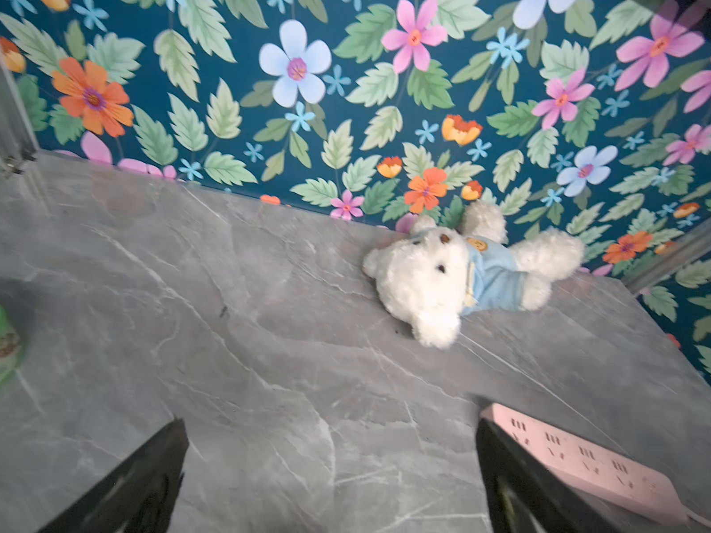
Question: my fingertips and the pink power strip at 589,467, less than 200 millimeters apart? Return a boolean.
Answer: False

